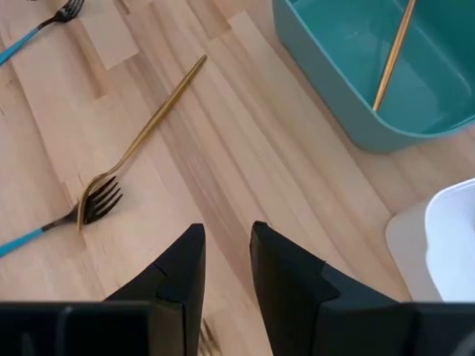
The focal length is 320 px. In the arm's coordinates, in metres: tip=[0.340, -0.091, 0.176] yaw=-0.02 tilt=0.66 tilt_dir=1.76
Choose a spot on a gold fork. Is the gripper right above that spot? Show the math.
Gold fork: at (393, 54)
Spot straight below the gripper: (245, 256)
Gap right in the picture ≈ 0.136 m
Gap up in the picture ≈ 0.171 m
Picture right, in the arm's axes = (cos(yaw), sin(yaw)) = (cos(-0.02), sin(-0.02)) = (1.000, -0.020)
Picture up, in the arm's axes = (-sin(yaw), cos(yaw)) = (0.020, 1.000)
Move = gap right × picture right + gap up × picture up = 0.136 × (1.000, -0.020) + 0.171 × (0.020, 1.000) = (0.139, 0.168) m
Goal = tip + move = (0.340, -0.091) + (0.139, 0.168) = (0.479, 0.077) m
Distance to move = √(0.139² + 0.168²) = 0.218 m
Lined up (within 0.02 m)? 0.218 ≥ 0.02, so no
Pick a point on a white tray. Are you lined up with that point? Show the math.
White tray: at (455, 242)
Spot straight below the gripper: (245, 256)
Gap right in the picture ≈ 0.169 m
Gap up in the picture ≈ 0.010 m
Picture right, in the arm's axes = (cos(yaw), sin(yaw)) = (cos(-0.02), sin(-0.02)) = (1.000, -0.020)
Picture up, in the arm's axes = (-sin(yaw), cos(yaw)) = (0.020, 1.000)
Move = gap right × picture right + gap up × picture up = 0.169 × (1.000, -0.020) + 0.010 × (0.020, 1.000) = (0.169, 0.007) m
Goal = tip + move = (0.340, -0.091) + (0.169, 0.007) = (0.509, -0.084) m
Distance to move = √(0.169² + 0.007²) = 0.169 m
Lined up (within 0.02 m)? 0.169 ≥ 0.02, so no
